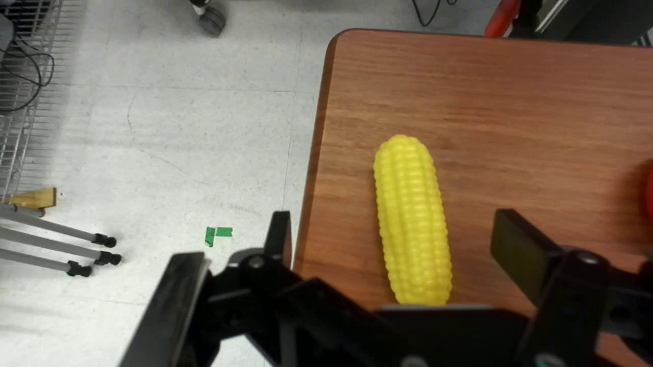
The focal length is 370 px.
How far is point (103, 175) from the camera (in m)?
1.02
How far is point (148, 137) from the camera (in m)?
1.03
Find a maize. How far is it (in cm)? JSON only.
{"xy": [409, 200], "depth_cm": 18.0}
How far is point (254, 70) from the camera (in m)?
1.05
